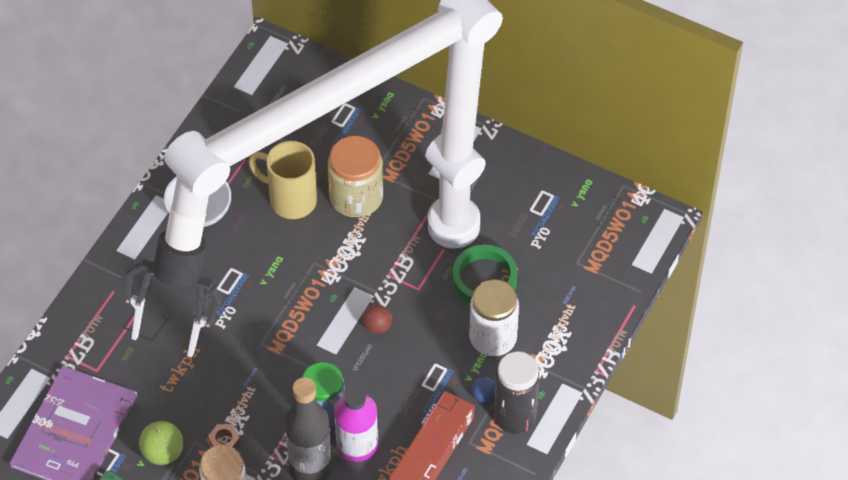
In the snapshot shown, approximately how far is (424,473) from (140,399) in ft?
1.423

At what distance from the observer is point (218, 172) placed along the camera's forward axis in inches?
130.25

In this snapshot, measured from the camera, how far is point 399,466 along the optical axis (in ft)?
11.687

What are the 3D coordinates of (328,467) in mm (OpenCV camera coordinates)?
(-134, 320, 3575)

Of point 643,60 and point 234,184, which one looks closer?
point 643,60

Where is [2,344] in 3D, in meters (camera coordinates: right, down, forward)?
(-0.740, 0.183, 4.461)

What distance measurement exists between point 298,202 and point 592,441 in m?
0.840

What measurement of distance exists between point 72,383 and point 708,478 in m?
1.206

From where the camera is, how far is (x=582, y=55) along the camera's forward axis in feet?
12.088

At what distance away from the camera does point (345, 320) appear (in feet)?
12.255

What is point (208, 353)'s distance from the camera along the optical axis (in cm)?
370.4

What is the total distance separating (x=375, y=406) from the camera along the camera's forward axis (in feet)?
11.639

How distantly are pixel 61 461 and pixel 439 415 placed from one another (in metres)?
0.539

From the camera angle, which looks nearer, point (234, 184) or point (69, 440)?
point (69, 440)

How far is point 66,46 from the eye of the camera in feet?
15.800

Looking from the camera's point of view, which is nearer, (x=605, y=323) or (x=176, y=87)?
(x=605, y=323)

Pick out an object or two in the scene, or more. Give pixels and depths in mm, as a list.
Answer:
- ball (484,390): 3634 mm

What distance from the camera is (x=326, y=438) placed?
11.486ft
